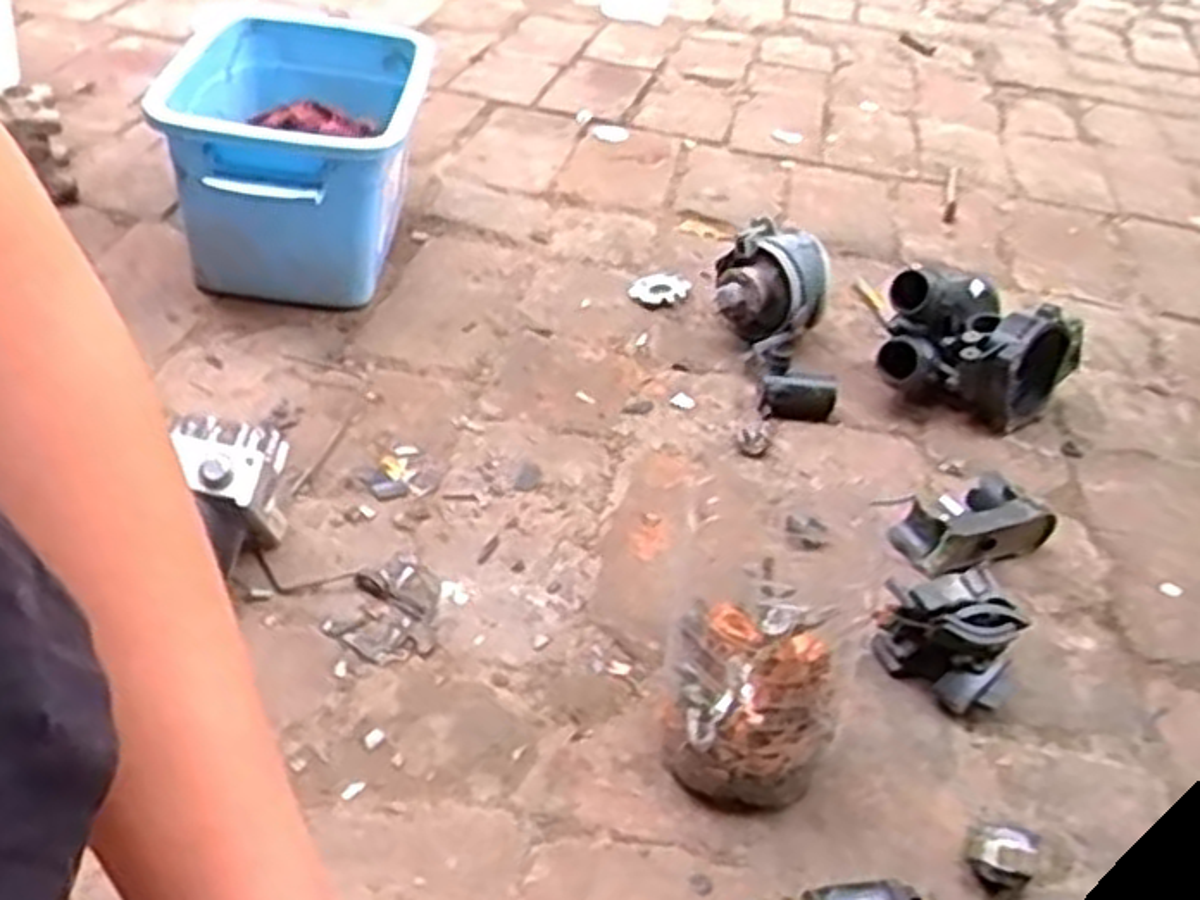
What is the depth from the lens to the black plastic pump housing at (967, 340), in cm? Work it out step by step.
Opposite edges: (887, 291), (1080, 363)
Actual size parallel to the image plane ≈ 15.8 cm
Size in pixels = sqrt((1080 - 887)^2 + (363 - 291)^2) = 206 px
Focal length ≈ 1140 px
Distance from the camera = focal length * actual size / size in pixels = 1140 * 15.8 / 206 = 87.4 cm
